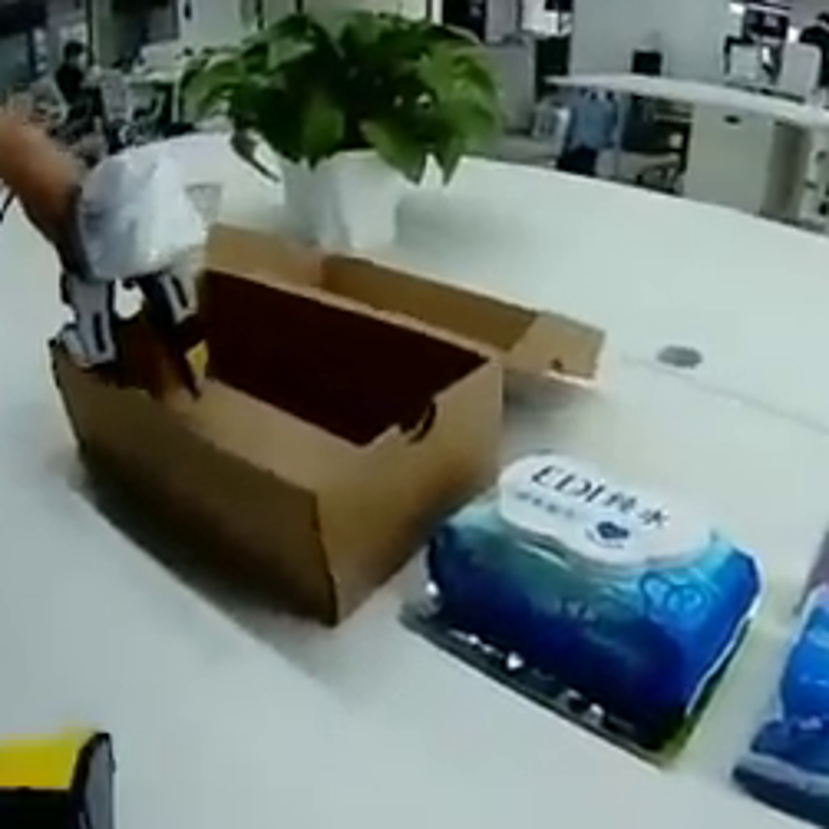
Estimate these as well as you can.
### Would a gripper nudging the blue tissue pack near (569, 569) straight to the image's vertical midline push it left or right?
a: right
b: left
b: left

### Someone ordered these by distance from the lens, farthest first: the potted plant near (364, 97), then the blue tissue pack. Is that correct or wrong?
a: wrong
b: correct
b: correct

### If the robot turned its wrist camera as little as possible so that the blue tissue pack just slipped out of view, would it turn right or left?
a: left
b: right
a: left

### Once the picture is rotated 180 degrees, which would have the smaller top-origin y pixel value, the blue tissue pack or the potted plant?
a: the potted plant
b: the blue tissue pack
b: the blue tissue pack

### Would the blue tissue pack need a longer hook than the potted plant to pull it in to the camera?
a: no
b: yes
a: no

